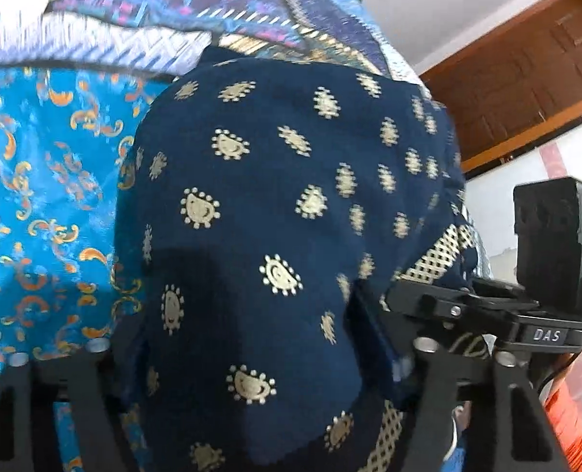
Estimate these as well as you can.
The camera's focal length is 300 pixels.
Input: Distance of the point at x=20, y=124 from the lens?
Output: about 100 millimeters
Input: depth from camera for the point at x=70, y=155
Output: about 121 millimeters
Input: am i right that the point at x=493, y=85 is further from camera than the point at x=238, y=419
Output: yes
Input: What's the distance from my viewpoint to the point at x=395, y=324?
Output: about 88 millimeters
